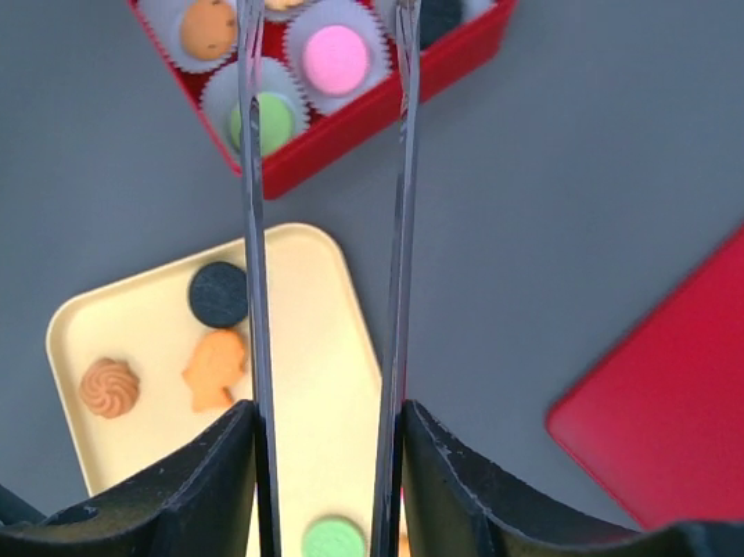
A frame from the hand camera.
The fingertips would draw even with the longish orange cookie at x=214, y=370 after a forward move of 5.5 inches.
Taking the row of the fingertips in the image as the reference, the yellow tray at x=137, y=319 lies above it.
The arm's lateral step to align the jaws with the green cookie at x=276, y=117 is 1.5 inches to the left.
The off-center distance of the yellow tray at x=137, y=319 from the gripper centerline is 5.6 inches to the left.
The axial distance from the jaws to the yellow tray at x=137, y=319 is 7.0 inches.
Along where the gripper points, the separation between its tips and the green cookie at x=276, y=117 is 10.2 inches.
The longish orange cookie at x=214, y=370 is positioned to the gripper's left.
